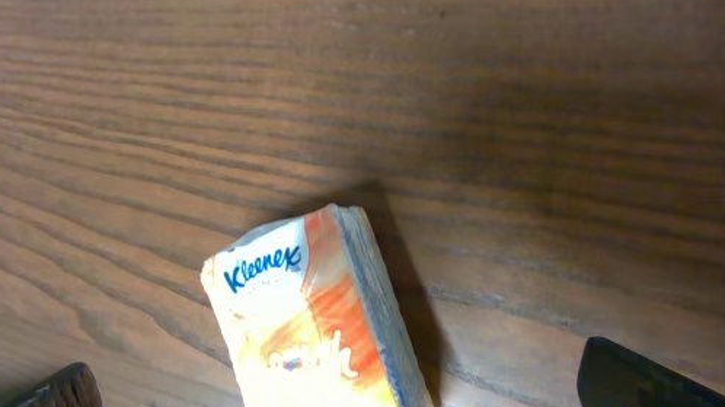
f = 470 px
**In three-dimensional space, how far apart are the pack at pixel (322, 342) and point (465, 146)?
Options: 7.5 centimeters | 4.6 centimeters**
7.5 centimeters

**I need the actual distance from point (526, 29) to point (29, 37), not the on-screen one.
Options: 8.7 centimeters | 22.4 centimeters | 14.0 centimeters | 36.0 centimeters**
22.4 centimeters

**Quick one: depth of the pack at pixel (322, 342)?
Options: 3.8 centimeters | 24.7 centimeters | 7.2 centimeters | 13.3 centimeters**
13.3 centimeters

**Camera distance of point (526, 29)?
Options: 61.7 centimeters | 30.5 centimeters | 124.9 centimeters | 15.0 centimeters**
15.0 centimeters

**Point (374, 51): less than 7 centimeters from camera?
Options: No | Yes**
No

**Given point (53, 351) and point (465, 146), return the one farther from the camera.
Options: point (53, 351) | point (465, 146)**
point (53, 351)

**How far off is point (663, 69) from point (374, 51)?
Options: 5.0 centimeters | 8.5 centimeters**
8.5 centimeters

